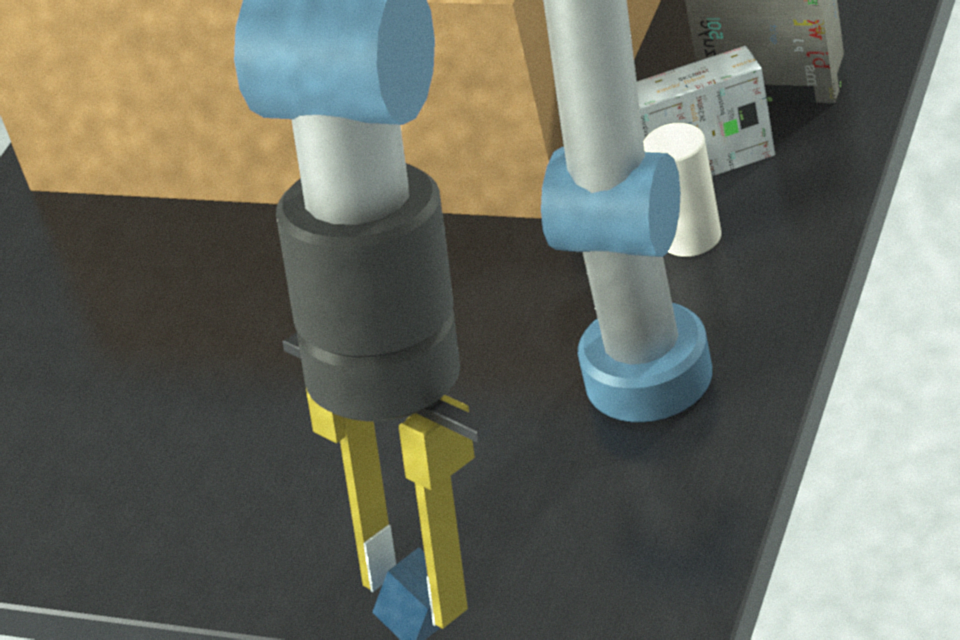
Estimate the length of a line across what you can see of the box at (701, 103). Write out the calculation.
Physical size ≈ 7.6 cm
Edge pixels: (689, 64), (724, 171)
Size in the image = √((724 - 689)² + (171 - 64)²) = 113 px
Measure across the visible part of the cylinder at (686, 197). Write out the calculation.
Physical size ≈ 8.5 cm
Edge pixels: (669, 124), (700, 253)
Size in the image = √((700 - 669)² + (253 - 124)²) = 133 px
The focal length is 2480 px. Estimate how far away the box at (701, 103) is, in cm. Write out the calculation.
Depth = focal length · physical size / size in the image = 2480 · 7.6 / 113 = 166.8 cm
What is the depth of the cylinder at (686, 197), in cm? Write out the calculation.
Depth = focal length · physical size / size in the image = 2480 · 8.5 / 133 = 158.5 cm
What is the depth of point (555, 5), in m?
1.309
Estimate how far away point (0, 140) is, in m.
3.322
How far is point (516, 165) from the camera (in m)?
1.592
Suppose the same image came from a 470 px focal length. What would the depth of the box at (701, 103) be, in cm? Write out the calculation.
Depth = focal length · physical size / size in the image = 470 · 7.6 / 113 = 31.6 cm
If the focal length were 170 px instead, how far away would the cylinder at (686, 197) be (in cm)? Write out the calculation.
Depth = focal length · physical size / size in the image = 170 · 8.5 / 133 = 10.9 cm
